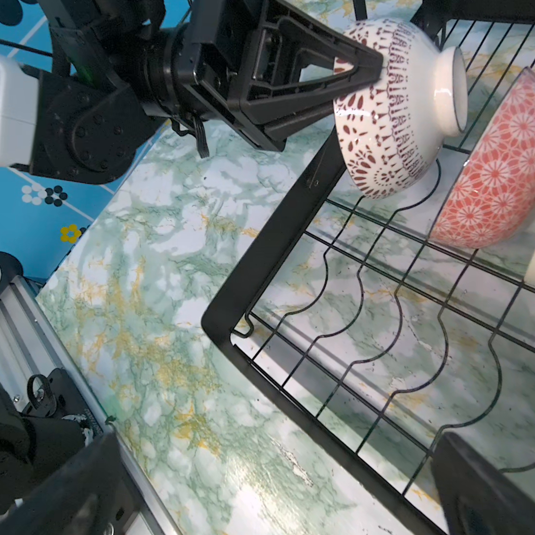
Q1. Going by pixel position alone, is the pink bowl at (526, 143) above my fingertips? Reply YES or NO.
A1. YES

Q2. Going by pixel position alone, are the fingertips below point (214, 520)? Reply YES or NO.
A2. NO

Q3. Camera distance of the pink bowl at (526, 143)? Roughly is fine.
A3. approximately 0.18 m

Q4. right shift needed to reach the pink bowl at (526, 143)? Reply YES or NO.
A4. YES

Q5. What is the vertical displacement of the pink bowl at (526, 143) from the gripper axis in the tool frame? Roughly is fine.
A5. 0.06 m up

